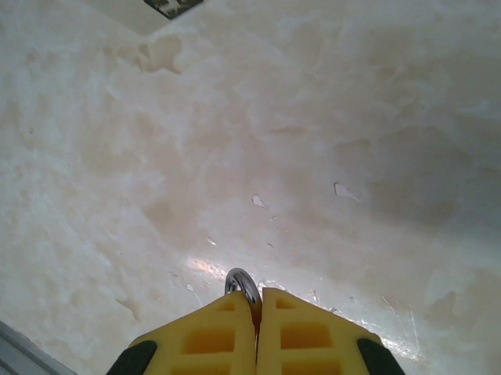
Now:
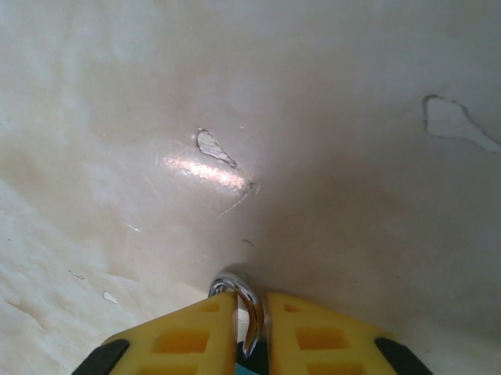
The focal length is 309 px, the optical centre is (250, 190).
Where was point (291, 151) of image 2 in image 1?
[289, 202]
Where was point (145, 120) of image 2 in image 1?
[231, 190]
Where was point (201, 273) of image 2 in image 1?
[246, 265]
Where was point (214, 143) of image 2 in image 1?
[259, 200]
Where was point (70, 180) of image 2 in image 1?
[187, 218]
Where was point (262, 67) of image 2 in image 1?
[280, 172]
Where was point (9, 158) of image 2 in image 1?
[156, 208]
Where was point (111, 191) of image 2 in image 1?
[207, 223]
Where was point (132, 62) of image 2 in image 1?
[230, 168]
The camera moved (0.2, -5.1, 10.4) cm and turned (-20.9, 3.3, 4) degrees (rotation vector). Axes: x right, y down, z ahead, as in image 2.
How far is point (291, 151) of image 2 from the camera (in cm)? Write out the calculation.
Match in image 1: (289, 202)
Lens distortion: small
Without the rotation = (289, 202) rotated by (20.9, -3.3, -4) degrees = (269, 84)
Shift in y = 84 - 151 = -67 px
Pixels from centre = 84 - 190 = -106 px
Depth = (focal length × move down - pixels from centre × move ahead) / shift = (309 × (-5.1) - (-106) × 10.4) / (-67) = (-1575.9 - (-1102.4)) / (-67) = -473.5 / (-67) = 7.1 cm
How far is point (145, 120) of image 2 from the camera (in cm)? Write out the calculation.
Match in image 1: (231, 190)
Lens distortion: small
Without the rotation = (231, 190) rotated by (20.9, -3.3, -4) degrees = (207, 74)
Shift in x = 207 - 145 = 62 px
Pixels from centre = 207 - 250 = -43 px
Depth = (focal length × move right - pixels from centre × move ahead) / shift = (309 × 0.2 - (-43) × 10.4) / 62 = (61.8 - (-447.2)) / 62 = 509 / 62 = 8.2 cm
